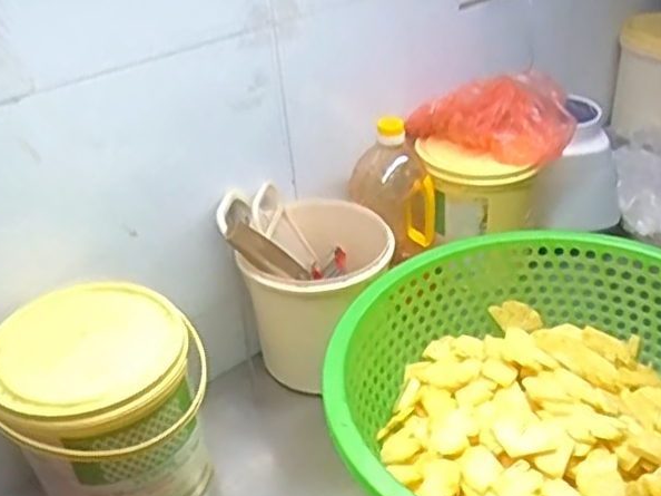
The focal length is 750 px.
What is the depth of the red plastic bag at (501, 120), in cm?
100.7
